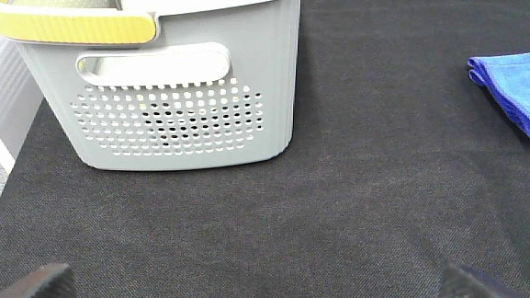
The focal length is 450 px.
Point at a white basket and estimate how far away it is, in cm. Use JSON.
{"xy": [194, 97], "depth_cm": 40.0}
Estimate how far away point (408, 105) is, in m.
0.523
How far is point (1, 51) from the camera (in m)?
0.640
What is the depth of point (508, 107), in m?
0.487
